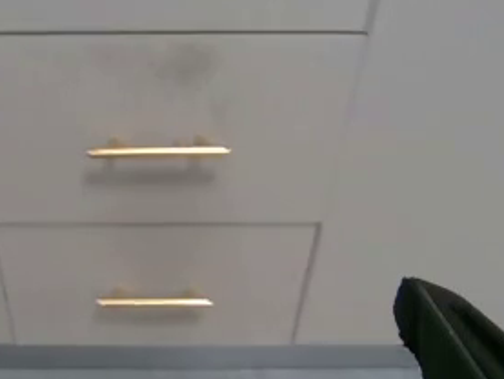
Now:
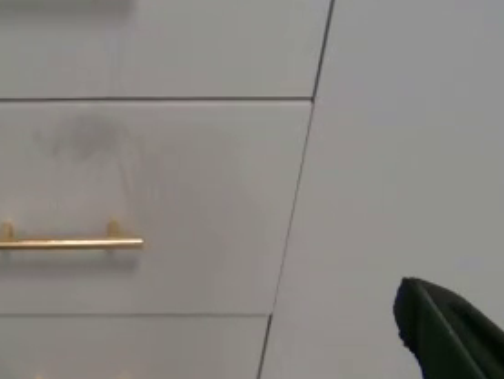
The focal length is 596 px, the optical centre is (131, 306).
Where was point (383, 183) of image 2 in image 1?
[416, 103]
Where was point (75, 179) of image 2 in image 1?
[173, 99]
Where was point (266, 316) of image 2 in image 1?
[315, 224]
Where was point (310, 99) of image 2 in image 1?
[364, 33]
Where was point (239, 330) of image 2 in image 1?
[292, 239]
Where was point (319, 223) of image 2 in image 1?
[364, 138]
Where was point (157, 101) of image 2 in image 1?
[245, 32]
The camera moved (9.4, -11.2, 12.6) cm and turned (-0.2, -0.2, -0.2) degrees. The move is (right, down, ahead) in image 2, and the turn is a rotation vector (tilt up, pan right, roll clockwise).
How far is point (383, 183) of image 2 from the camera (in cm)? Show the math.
Same point in image 1: (416, 103)
Lens distortion: small
Corrected for the turn = (416, 103) rotated by (0.2, 0.2, 0.2) degrees = (420, 101)
Shift in y = 101 − 183 = -82 px
Pixels from centre = 101 − 306 = -205 px
Depth = (focal length × move down − pixels from centre × move ahead) / shift = (596 × (-11.2) − (-205) × 12.6) / (-82) = (-6675.2 − (-2583)) / (-82) = -4092.2 / (-82) = 49.9 cm
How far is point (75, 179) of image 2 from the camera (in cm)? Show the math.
Same point in image 1: (173, 99)
Lens distortion: small
Corrected for the turn = (173, 99) rotated by (0.2, 0.2, 0.2) degrees = (176, 97)
Shift in x = 176 − 75 = 101 px
Pixels from centre = 176 − 131 = 45 px
Depth = (focal length × move right − pixels from centre × move ahead) / shift = (596 × 9.4 − 45 × 12.6) / 101 = (5602.4 − 567) / 101 = 5035.4 / 101 = 49.9 cm
